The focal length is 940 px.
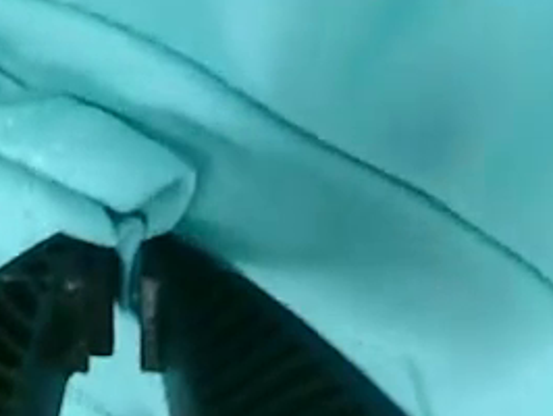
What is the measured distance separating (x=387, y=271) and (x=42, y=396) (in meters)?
0.053

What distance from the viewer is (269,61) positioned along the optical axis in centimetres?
11.0

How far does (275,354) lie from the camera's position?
0.105 m

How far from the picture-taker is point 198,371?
0.340 feet

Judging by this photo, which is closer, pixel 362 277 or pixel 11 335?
pixel 11 335

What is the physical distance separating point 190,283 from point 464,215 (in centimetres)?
3.7

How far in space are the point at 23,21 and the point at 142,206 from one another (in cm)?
3.0

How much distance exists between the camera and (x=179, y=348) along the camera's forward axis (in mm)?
109

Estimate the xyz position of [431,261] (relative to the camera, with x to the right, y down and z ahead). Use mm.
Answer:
(21, 7, 133)

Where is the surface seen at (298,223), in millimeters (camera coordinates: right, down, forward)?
(3, 2, 129)

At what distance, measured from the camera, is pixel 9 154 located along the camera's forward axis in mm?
117

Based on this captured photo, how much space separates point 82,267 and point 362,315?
4.4 centimetres

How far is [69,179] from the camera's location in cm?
11.8

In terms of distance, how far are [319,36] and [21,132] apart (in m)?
0.039

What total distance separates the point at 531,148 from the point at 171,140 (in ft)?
0.144

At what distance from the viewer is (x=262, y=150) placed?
0.393 ft

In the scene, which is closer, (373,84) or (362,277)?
(373,84)

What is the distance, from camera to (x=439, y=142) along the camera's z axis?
118mm

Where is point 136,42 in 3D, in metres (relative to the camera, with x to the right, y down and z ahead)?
(-0.016, -0.019, 0.109)

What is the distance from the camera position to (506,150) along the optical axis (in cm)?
11.9
